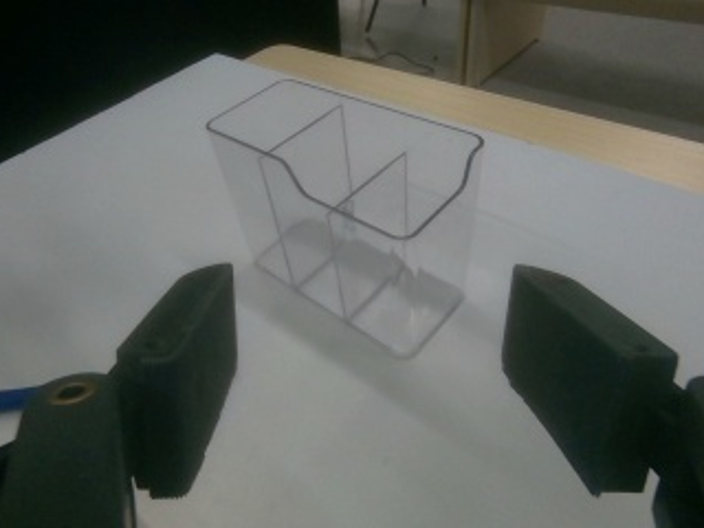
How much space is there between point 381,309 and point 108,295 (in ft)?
0.604

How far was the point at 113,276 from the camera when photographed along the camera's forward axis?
12.35 inches

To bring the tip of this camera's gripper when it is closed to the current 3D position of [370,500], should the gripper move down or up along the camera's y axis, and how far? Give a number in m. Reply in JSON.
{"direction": "down", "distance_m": 0.093}

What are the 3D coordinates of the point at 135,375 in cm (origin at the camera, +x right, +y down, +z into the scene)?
(-3.0, 1.5, 6.4)

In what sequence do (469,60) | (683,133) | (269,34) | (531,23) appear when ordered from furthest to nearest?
(531,23), (469,60), (683,133), (269,34)

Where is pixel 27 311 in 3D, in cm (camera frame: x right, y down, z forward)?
(-21.1, 3.1, 29.7)

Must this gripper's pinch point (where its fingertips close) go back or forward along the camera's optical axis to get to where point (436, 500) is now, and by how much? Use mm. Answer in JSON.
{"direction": "forward", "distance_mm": 91}

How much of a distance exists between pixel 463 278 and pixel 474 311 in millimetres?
23

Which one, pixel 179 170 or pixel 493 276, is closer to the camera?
pixel 493 276

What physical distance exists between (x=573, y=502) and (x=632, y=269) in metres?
0.145

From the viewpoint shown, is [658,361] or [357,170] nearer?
[658,361]

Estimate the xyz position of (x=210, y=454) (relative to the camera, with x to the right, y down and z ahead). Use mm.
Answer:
(-68, 91, 223)

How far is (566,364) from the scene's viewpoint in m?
0.082

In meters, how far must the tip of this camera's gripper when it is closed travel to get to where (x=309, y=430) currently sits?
0.138

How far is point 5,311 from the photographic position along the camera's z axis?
299 mm

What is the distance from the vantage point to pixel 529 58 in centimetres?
194.7

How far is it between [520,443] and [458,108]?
0.339 m

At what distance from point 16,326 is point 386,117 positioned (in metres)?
0.260

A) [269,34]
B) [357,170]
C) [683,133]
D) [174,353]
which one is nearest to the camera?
[174,353]

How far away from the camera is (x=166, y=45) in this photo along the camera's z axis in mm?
932

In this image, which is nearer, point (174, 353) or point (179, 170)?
point (174, 353)

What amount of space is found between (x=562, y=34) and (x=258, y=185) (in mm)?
2273

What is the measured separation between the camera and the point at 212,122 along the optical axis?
9.53 inches

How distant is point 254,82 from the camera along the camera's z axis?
0.504m

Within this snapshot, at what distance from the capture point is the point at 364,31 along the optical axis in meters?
2.229

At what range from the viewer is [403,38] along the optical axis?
7.051 feet

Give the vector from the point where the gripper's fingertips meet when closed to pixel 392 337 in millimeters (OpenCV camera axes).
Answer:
(18, 29, 135)
